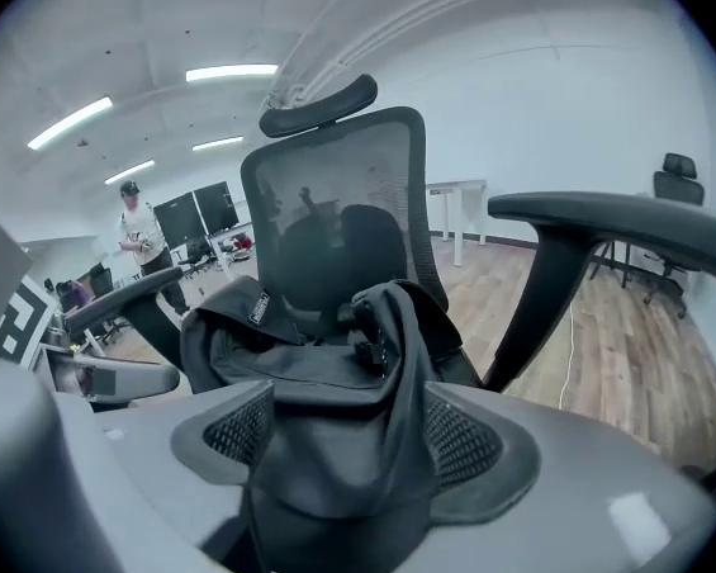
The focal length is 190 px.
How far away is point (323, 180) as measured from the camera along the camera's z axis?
45.0 cm

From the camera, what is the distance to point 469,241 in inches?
90.75

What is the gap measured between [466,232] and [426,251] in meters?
2.420

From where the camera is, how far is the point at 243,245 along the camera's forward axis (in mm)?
4415

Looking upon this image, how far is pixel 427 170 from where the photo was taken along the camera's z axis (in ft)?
7.606

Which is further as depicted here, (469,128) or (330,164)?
(469,128)

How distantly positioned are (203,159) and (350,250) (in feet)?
19.724

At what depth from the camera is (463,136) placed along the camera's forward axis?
1774 millimetres

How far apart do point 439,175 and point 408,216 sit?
96.23 inches

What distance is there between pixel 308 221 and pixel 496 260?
1933 mm

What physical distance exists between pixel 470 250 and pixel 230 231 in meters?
2.599

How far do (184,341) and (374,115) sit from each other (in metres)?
0.642

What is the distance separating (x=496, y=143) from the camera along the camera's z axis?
61.60 inches

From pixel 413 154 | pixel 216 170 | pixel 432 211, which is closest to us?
pixel 413 154

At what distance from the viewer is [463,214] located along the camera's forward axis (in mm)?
2271

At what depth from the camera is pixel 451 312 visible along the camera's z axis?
1164 millimetres

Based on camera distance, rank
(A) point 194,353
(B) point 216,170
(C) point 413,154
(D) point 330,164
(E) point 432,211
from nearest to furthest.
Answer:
(A) point 194,353 < (C) point 413,154 < (D) point 330,164 < (E) point 432,211 < (B) point 216,170

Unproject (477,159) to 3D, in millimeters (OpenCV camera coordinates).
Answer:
(1401, -1470, 1800)

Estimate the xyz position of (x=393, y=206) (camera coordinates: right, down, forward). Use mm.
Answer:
(83, -185, 419)

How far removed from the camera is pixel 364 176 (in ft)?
1.416

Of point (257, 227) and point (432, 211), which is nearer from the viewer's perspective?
point (257, 227)

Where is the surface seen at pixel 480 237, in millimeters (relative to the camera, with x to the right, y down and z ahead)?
(1513, -593, 2113)

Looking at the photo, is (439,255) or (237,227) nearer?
(237,227)
